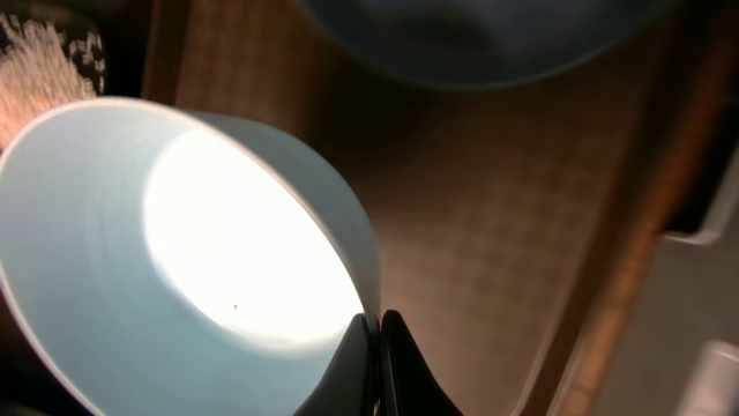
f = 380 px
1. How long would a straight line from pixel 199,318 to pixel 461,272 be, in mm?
149
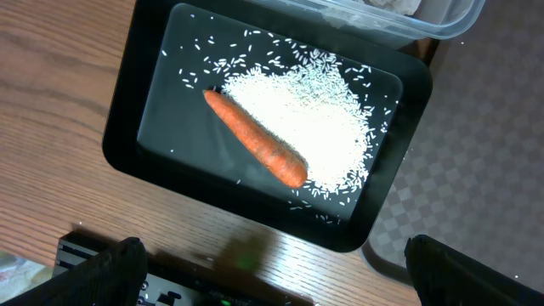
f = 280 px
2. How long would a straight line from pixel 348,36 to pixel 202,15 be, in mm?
146
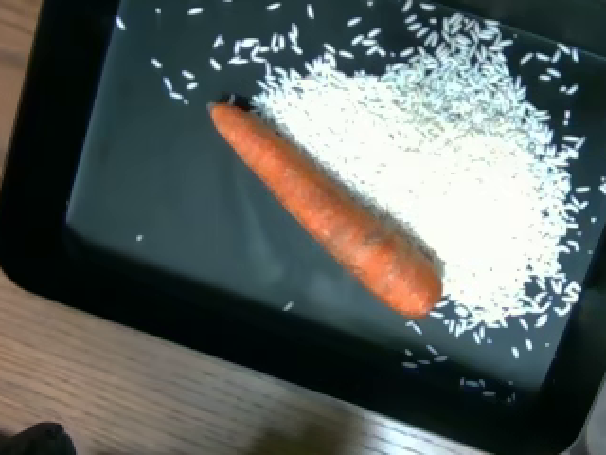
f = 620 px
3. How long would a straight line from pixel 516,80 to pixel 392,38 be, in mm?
58
